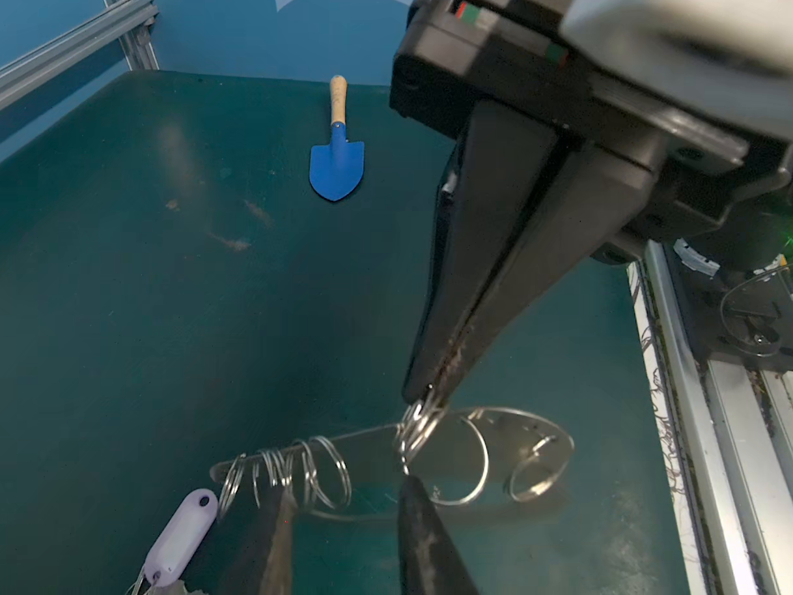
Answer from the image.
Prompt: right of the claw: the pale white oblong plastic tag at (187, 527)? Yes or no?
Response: no

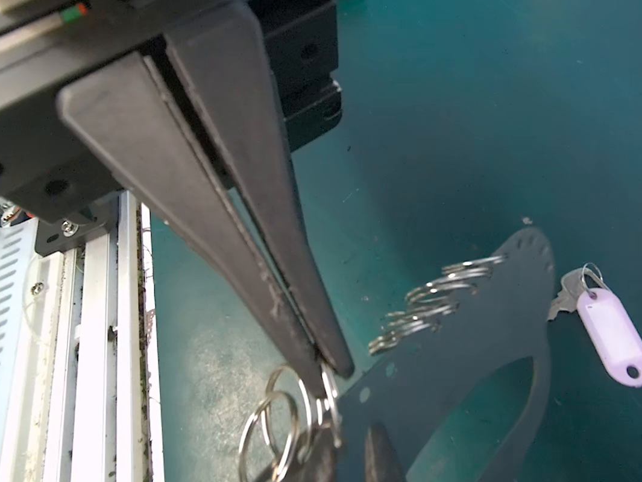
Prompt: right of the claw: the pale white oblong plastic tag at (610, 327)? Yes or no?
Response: yes

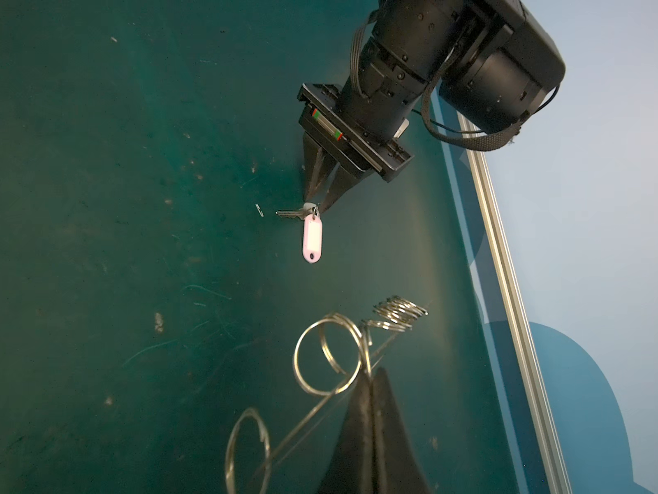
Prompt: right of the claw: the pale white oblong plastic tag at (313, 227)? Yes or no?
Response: no

